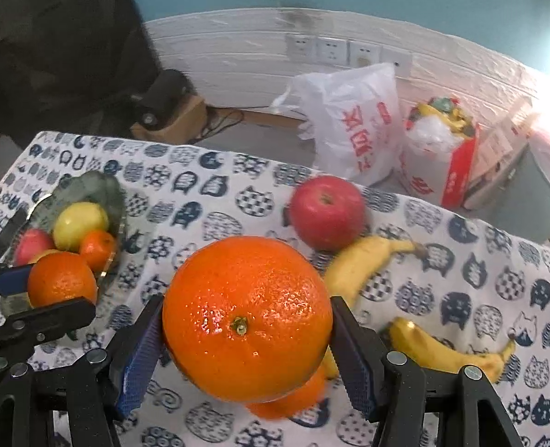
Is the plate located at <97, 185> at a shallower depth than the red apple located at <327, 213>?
no

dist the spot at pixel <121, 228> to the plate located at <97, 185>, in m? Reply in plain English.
A string stretched from the spot at pixel <121, 228> to the plate located at <97, 185> would measure 0.171 meters.

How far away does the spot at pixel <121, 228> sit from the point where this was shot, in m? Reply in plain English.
The camera is separated from the spot at pixel <121, 228> by 0.261 meters.

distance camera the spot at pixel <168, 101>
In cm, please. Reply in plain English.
The distance between the lens and the spot at pixel <168, 101> is 81.9 centimeters.

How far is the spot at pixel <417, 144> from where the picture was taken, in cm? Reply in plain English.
In camera coordinates, the spot at pixel <417, 144> has a depth of 52.4 centimeters.

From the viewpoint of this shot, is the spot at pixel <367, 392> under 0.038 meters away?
no

